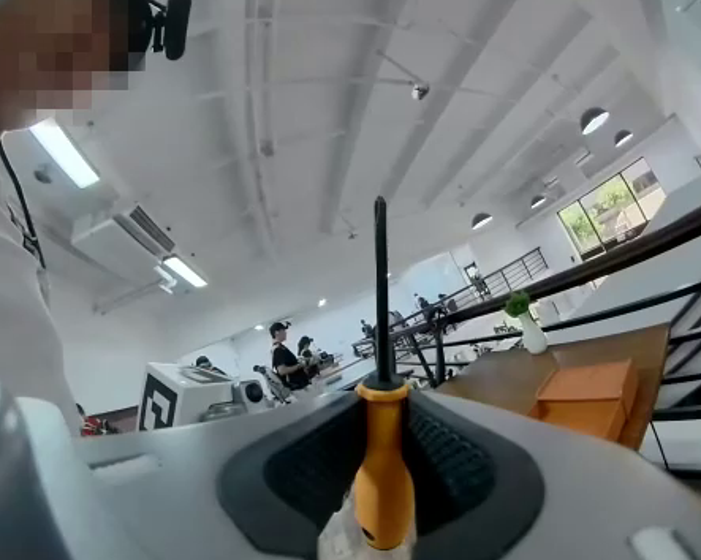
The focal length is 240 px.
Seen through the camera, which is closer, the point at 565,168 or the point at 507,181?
the point at 565,168

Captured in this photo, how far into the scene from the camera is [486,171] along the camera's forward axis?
563.2 centimetres

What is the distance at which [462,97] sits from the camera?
10.170ft

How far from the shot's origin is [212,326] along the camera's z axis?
5025mm

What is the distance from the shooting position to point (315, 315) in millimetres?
5595

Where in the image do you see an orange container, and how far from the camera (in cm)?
(586, 393), 40.0 cm

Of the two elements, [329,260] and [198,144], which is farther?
[329,260]

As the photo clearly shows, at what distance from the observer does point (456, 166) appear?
4.990 metres

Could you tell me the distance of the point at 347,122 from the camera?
3.059 meters

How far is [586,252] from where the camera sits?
5.113m

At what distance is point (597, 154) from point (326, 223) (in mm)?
7451

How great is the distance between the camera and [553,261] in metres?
5.534

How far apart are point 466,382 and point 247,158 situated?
3088mm

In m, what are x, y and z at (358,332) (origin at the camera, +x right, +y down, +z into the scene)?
(0.172, 1.255, 5.619)

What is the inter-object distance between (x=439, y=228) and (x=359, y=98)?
13.707 feet

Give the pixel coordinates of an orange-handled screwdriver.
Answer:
[383, 473]

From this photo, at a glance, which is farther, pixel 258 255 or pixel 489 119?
pixel 258 255

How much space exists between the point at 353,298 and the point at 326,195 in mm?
2453

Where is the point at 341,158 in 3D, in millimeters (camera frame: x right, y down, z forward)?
(-192, -1974, 3699)
